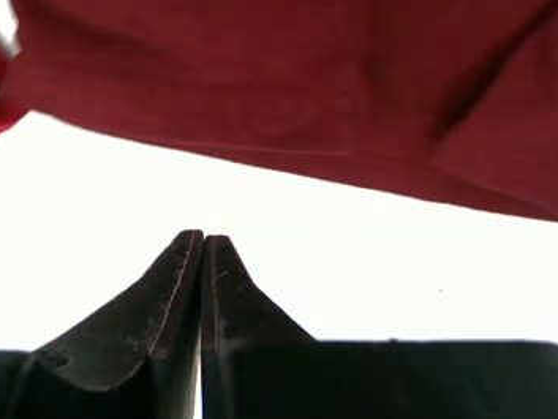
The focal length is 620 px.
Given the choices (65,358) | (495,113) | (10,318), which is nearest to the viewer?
(65,358)

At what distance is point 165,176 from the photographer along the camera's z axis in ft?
0.772

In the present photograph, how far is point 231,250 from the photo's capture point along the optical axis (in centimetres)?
12.9

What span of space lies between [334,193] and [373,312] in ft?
0.221

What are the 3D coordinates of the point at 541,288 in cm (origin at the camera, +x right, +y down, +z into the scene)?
(10.2, 3.0, 25.1)

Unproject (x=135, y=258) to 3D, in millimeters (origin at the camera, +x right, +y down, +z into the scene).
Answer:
(-63, 21, 269)

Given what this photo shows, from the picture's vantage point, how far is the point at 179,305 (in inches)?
3.75

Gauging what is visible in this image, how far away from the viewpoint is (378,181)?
0.215 metres

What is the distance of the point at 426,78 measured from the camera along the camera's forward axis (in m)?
0.191

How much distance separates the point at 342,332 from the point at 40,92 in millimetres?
167

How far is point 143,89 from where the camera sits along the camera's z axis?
192mm

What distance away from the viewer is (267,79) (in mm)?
189

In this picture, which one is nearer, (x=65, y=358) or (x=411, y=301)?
(x=65, y=358)

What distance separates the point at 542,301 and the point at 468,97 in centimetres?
10.5

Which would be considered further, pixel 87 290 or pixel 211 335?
pixel 87 290

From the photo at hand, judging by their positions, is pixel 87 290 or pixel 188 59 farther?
pixel 87 290

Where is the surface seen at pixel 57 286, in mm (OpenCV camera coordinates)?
(-105, 37, 289)

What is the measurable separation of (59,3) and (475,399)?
0.186m

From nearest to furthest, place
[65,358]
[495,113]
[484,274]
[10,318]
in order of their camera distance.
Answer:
[65,358], [495,113], [484,274], [10,318]

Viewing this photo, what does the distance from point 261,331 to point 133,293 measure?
26 mm

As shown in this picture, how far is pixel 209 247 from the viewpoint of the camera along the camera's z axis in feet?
0.420

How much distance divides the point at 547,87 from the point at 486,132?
0.021 meters

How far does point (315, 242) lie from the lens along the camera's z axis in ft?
0.817
